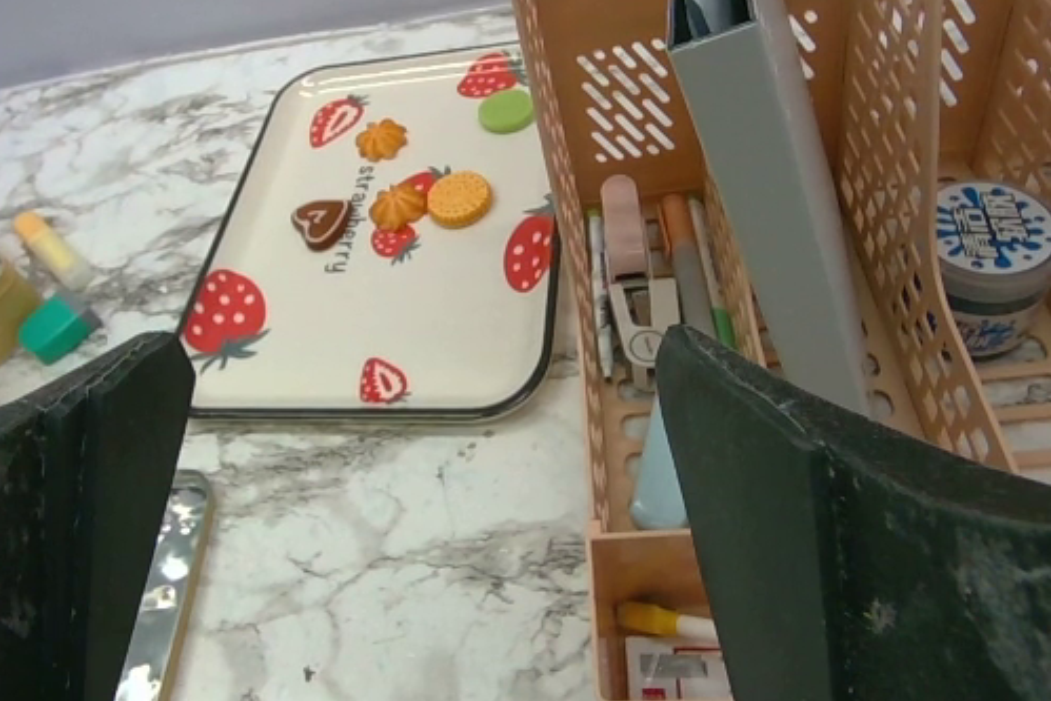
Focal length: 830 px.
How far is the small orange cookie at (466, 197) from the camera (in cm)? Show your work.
Actual size ≈ 4.5 cm
Edge pixels: (428, 210), (488, 190)
Size in pixels = sqrt((488 - 428)^2 + (210 - 190)^2) = 63 px
Distance from the camera = focal length * actual size / size in pixels = 830 * 4.5 / 63 = 59.3 cm
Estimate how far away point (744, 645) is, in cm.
10.6
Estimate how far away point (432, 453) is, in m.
0.48
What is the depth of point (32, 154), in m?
0.81
